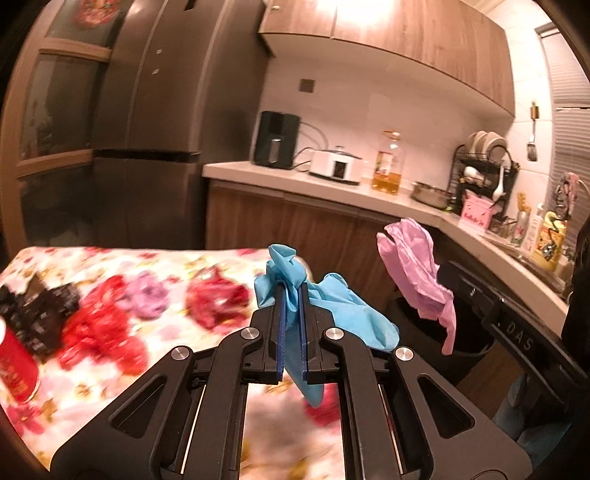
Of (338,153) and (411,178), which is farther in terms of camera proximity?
(411,178)

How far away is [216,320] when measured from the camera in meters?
0.297

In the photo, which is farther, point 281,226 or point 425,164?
point 425,164

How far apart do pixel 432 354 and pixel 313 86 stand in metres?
1.446

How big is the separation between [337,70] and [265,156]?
0.766 metres

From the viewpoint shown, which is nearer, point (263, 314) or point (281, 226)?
point (263, 314)

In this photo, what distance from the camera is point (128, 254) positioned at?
39.3cm

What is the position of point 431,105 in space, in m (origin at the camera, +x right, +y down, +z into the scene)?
(0.920, -0.856, 1.082)

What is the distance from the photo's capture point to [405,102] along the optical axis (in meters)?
1.119

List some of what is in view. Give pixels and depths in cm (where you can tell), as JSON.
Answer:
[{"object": "blue glove", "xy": [342, 314], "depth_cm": 11.3}, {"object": "crumpled black bag", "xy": [40, 314]}, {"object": "red cup", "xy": [14, 362]}]

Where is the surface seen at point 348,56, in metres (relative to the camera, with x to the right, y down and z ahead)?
(0.315, -1.008, 0.940)

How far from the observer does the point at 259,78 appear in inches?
43.17

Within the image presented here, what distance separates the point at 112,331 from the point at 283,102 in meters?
1.429

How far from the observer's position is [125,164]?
76.6 centimetres

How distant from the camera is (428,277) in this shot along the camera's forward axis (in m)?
0.149

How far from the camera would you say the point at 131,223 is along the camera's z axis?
858 mm

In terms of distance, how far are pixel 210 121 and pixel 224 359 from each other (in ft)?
3.082

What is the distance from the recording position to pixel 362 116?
1.201m
